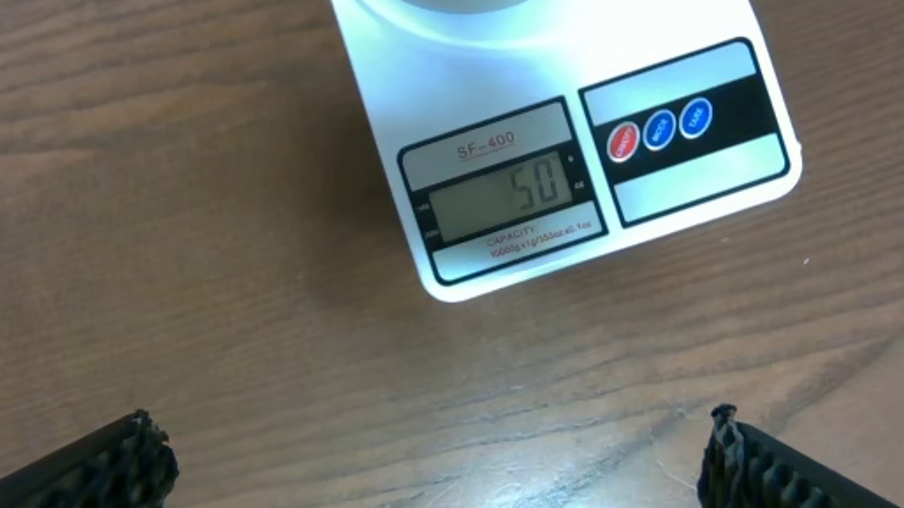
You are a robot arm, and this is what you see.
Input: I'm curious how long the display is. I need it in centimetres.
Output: 5.1
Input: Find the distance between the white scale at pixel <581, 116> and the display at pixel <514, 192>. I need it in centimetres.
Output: 3.8
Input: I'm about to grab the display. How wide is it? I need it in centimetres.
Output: 1.9
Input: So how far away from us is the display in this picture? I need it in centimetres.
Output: 21.7
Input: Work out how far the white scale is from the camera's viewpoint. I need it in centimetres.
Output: 21.6
